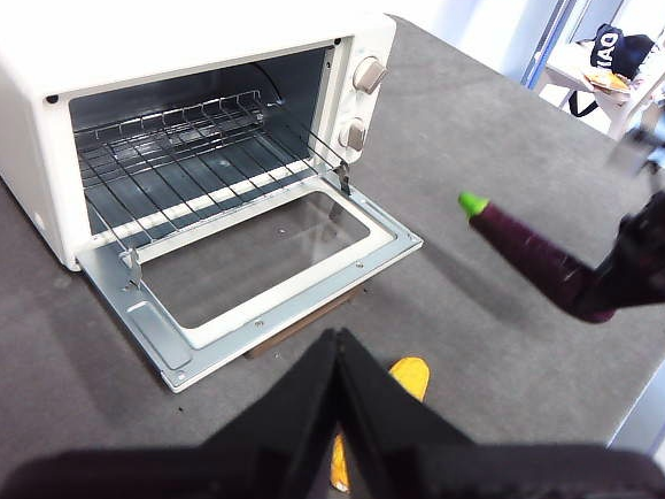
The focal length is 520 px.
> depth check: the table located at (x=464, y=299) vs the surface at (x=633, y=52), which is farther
the surface at (x=633, y=52)
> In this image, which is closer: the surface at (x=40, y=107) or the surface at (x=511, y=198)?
the surface at (x=40, y=107)
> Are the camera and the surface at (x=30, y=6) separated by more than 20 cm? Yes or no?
yes
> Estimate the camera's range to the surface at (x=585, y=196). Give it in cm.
75.9 cm
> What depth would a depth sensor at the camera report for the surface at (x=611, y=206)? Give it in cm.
75.3 cm
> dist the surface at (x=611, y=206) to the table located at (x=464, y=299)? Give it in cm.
34.0 cm
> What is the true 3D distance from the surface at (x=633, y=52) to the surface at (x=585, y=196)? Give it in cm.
144.9 cm
